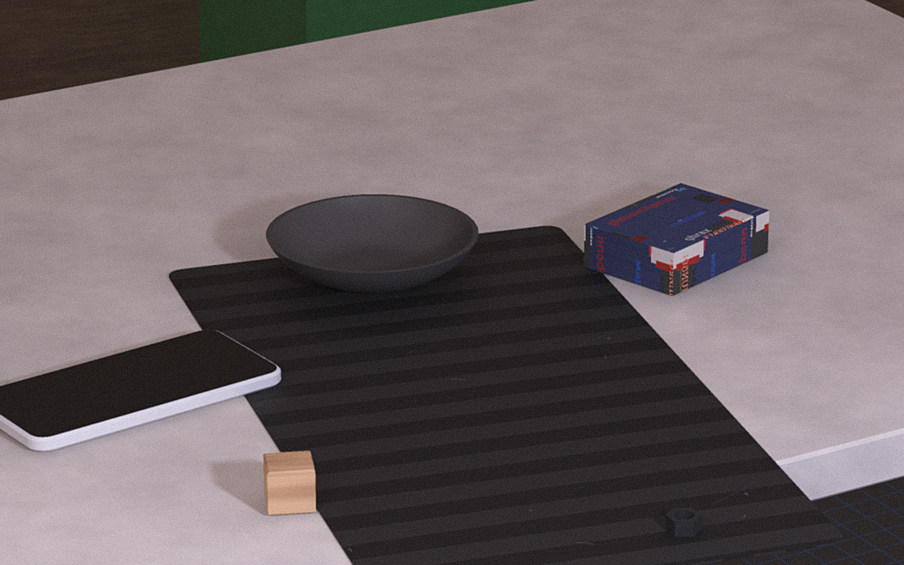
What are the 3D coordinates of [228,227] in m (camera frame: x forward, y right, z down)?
(2.310, -0.134, -0.033)

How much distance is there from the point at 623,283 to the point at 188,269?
254 mm

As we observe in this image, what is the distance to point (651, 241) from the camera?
7.253ft

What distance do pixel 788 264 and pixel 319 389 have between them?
0.323 m

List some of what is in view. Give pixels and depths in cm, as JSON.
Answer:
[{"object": "bowl", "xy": [372, 241], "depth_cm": 227.1}, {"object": "phone", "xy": [131, 389], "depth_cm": 206.9}]

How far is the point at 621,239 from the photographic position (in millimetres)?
2220

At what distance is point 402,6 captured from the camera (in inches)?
183.67

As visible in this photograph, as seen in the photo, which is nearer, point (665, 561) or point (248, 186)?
point (665, 561)

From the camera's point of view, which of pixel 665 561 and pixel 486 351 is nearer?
pixel 665 561

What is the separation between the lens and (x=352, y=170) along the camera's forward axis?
7.869 ft

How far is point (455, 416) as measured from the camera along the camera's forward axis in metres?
2.055

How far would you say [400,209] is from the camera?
2.280 m

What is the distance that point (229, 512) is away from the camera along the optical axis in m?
1.951

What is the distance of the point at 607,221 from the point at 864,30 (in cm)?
47.0

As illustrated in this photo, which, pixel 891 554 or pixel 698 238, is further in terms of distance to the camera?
pixel 891 554

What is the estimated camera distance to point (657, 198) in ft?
7.455

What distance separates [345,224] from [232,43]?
2542mm

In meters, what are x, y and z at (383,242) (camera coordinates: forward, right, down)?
(2.270, -0.040, -0.024)
